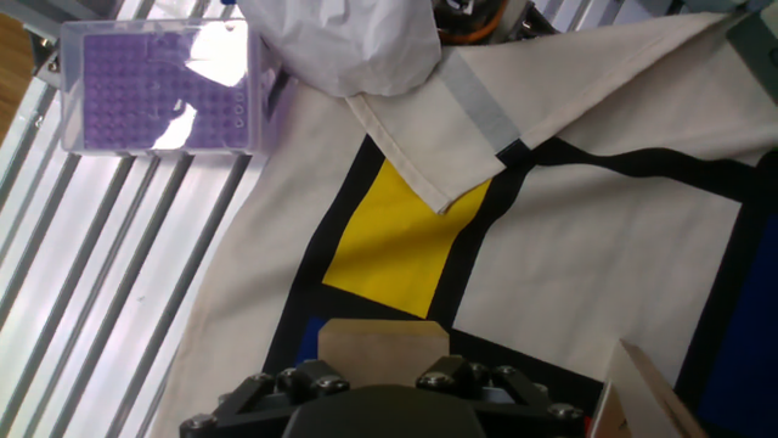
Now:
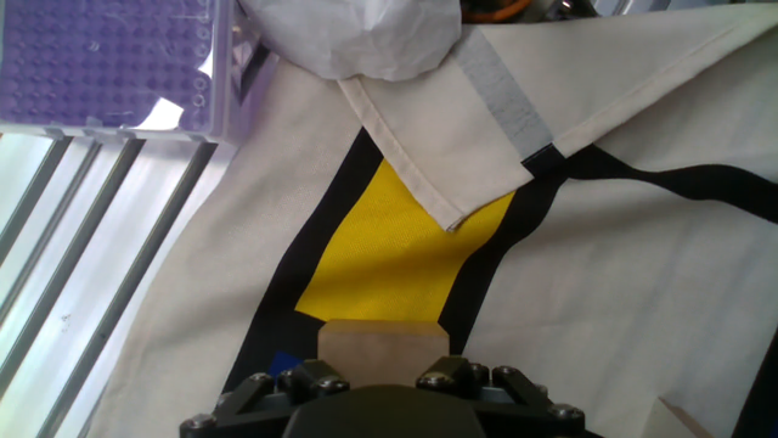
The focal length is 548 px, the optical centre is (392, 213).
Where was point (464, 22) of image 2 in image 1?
[445, 45]
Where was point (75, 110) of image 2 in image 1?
[142, 135]
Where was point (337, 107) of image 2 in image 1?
[346, 119]
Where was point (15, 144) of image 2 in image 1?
[91, 164]
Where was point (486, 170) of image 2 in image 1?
[468, 163]
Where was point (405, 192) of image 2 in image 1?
[404, 184]
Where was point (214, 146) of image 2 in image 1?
[250, 157]
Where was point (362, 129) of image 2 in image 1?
[367, 135]
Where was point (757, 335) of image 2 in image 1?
[700, 285]
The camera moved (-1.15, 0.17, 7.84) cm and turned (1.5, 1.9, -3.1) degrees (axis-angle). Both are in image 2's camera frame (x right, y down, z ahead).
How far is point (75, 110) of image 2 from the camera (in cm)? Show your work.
Same point in image 1: (142, 135)
Lens distortion: small
With the camera's turn undone = (142, 135) rotated by (-1.5, -1.9, 3.1) degrees = (125, 134)
Parallax in x = 125 - 75 = 50 px
Pixels from centre = 125 - 392 = -267 px
Depth = (focal length · move right - pixels from centre · move ahead) / parallax = (548 · (-1.15) - (-267) · 7.84) / 50 = (-630.2 - (-2093.28)) / 50 = 1463.08 / 50 = 29.3 cm
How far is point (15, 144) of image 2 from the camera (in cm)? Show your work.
Same point in image 1: (91, 164)
Lens distortion: small
With the camera's turn undone = (91, 164) rotated by (-1.5, -1.9, 3.1) degrees = (70, 161)
Parallax in x = 70 - 15 = 55 px
Pixels from centre = 70 - 392 = -322 px
Depth = (focal length · move right - pixels from centre · move ahead) / parallax = (548 · (-1.15) - (-322) · 7.84) / 55 = (-630.2 - (-2524.48)) / 55 = 1894.28 / 55 = 34.4 cm
